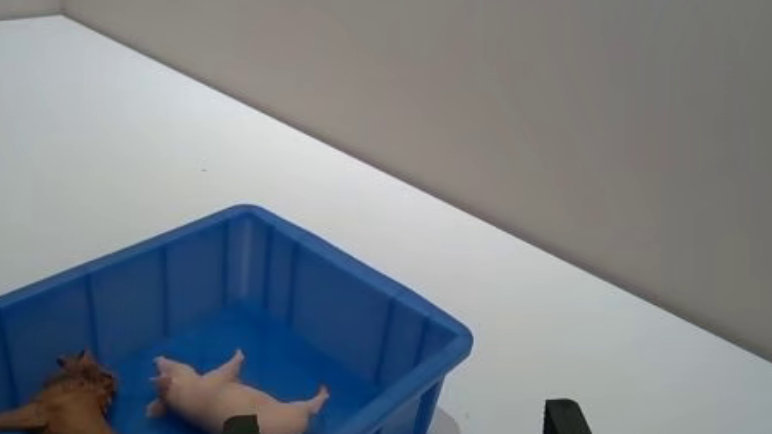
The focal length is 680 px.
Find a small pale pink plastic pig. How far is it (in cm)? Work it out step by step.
Location: (208, 398)
Edge pixels: (159, 369), (306, 427)
Size in pixels = √((306 - 159)² + (427 - 369)²) = 158 px
Physical size ≈ 8.4 cm
Distance = focal length × physical size / size in pixels = 680 × 8.4 / 158 = 36.2 cm
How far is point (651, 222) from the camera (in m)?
0.563
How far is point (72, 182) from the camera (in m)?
0.535
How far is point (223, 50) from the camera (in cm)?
71.0
